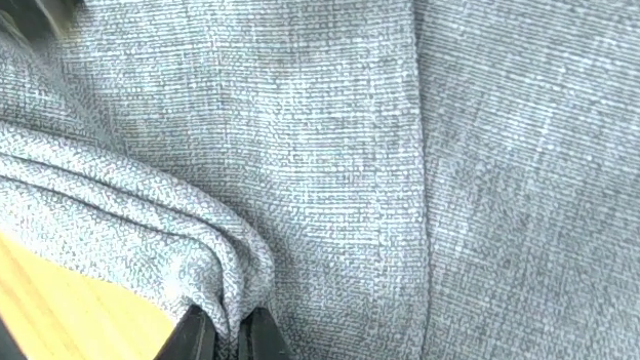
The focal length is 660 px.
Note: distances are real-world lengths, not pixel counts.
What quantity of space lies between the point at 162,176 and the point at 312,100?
3.6 cm

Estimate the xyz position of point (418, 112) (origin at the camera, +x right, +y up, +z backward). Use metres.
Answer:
(0.020, 0.014, -0.143)

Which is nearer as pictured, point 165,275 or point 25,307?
point 165,275

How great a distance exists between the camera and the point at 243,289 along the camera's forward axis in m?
0.135

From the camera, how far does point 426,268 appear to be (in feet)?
0.476

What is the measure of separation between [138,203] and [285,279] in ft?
0.118

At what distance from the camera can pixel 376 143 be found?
0.470ft

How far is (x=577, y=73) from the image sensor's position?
14.2 cm

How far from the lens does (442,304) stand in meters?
0.147

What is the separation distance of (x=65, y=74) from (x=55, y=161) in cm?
2.3

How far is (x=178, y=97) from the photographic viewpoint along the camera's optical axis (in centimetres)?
14.8

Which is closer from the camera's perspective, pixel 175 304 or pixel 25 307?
pixel 175 304

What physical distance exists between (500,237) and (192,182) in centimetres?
6.7

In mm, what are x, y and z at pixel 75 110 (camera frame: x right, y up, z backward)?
(-55, 16, -144)

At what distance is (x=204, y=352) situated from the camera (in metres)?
0.111

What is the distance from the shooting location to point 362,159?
0.144 meters
